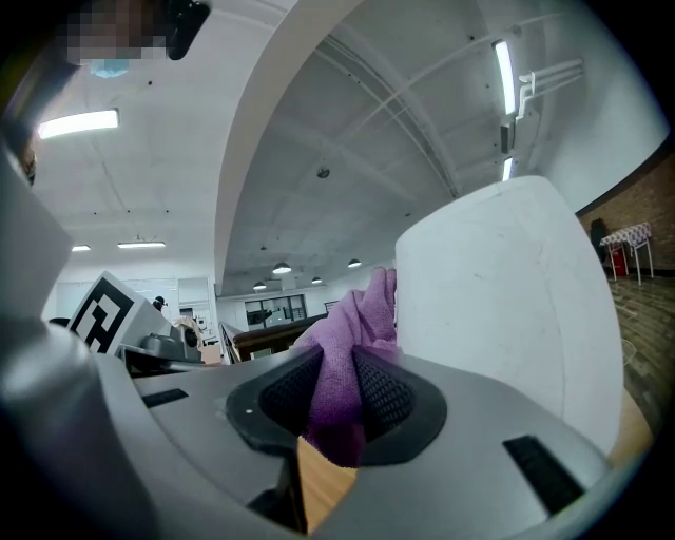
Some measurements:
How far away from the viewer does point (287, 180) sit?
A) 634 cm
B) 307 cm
B)
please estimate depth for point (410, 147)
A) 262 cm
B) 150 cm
A)
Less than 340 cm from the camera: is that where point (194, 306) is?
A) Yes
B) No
B)
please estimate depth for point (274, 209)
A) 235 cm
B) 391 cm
B)
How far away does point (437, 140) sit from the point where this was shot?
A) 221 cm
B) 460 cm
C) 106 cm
A)
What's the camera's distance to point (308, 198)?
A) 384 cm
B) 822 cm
A)
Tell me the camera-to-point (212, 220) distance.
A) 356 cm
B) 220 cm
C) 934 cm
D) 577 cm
A)
